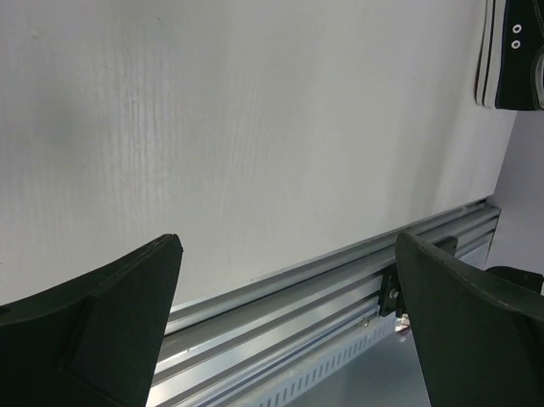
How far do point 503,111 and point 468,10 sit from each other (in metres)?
0.235

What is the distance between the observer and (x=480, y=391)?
0.271 feet

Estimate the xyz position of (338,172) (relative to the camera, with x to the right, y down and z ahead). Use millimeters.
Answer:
(60, -28, 336)

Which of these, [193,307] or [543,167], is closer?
[193,307]

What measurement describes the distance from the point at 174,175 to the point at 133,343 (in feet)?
0.446

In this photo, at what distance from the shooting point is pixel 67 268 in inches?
8.09

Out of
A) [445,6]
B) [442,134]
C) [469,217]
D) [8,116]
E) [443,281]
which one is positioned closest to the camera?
[443,281]

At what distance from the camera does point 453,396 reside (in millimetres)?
96

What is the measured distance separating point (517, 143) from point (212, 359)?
675mm

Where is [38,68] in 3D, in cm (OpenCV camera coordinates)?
(-10.4, -6.1, 16.8)

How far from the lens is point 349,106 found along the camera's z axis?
1.044 ft

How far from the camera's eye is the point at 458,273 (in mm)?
97

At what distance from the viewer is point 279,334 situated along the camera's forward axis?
356mm

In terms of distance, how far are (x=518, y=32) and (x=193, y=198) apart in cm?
42.6

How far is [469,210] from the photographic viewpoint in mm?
655

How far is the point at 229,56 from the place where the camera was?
228mm

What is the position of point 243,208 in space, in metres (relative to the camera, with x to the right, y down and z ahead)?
(-0.021, 0.003, 0.275)

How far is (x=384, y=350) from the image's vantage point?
54.1 centimetres

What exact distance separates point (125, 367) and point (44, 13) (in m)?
0.152

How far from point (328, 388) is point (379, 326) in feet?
0.343

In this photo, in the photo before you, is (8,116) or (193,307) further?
(193,307)

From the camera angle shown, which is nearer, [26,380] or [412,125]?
[26,380]

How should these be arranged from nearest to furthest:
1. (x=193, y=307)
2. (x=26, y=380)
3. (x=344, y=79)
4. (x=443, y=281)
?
(x=26, y=380) < (x=443, y=281) < (x=193, y=307) < (x=344, y=79)
